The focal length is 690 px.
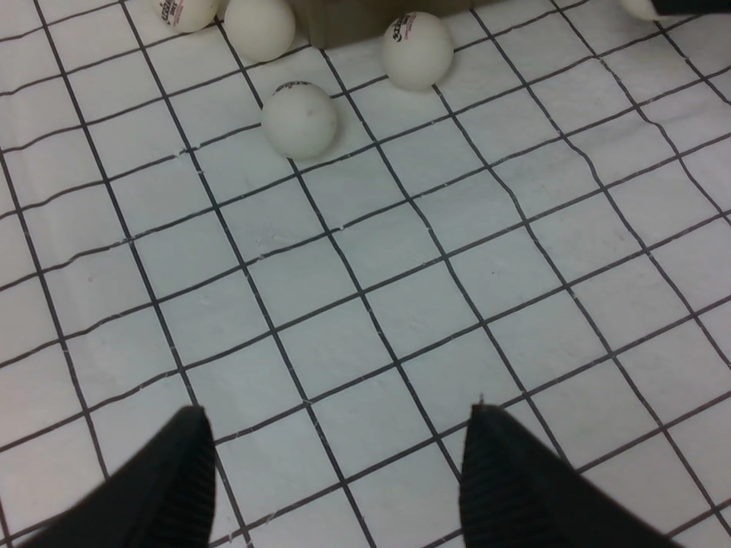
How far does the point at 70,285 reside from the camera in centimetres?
34.0

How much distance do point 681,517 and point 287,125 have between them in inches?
10.21

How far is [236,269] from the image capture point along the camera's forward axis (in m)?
0.35

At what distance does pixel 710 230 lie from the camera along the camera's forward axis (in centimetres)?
37.4

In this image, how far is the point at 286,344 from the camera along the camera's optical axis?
33.3 centimetres

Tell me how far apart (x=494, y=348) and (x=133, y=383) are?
175mm

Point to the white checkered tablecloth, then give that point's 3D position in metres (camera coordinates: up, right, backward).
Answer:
[366,304], at (-0.015, 0.001, -0.344)

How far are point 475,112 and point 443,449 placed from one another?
0.19m

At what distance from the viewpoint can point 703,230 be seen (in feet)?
1.22

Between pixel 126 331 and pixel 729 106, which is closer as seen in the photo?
pixel 126 331

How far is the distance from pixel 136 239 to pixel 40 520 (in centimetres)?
14.1

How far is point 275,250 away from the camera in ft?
1.16

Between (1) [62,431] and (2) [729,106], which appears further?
(2) [729,106]

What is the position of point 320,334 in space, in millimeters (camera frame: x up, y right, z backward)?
(-30, -22, -337)

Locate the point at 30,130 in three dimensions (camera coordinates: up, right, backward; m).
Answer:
(0.080, -0.188, -0.377)

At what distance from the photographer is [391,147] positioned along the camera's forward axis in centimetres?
38.5

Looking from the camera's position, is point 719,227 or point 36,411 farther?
point 719,227

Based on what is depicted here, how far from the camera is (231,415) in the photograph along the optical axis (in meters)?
0.32
